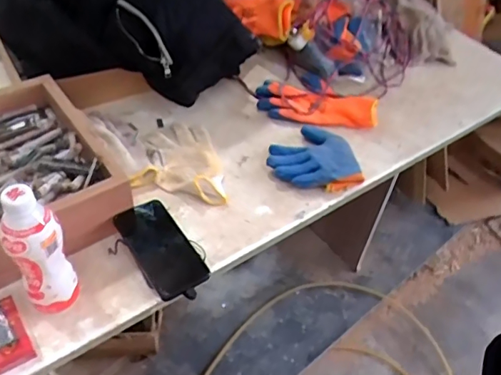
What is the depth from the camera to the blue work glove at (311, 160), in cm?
88.6
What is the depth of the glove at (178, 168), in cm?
85.1
